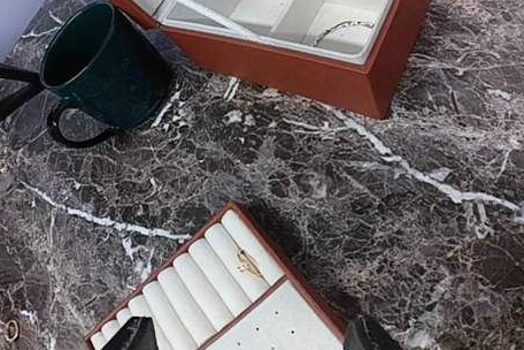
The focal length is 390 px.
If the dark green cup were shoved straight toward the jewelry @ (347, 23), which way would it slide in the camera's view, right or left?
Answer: Right.
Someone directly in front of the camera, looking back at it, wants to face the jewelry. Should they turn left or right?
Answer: Left.
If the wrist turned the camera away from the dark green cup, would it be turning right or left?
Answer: Right.
